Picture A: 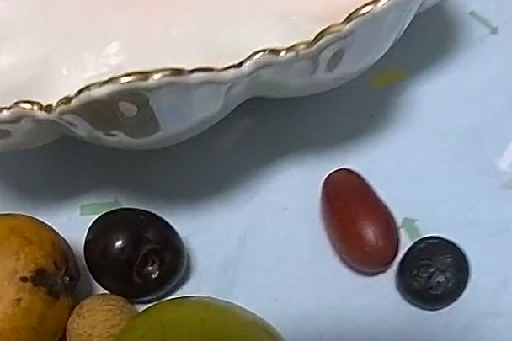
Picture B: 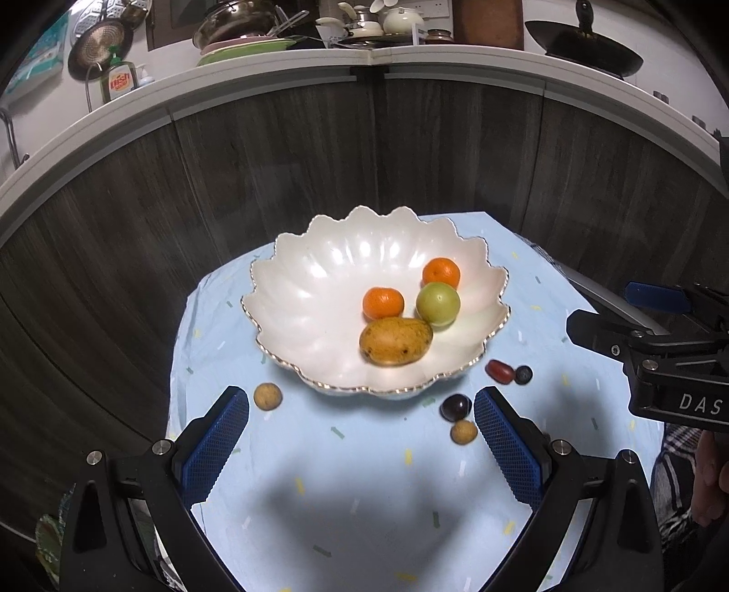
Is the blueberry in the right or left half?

Right.

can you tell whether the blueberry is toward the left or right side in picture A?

Right.

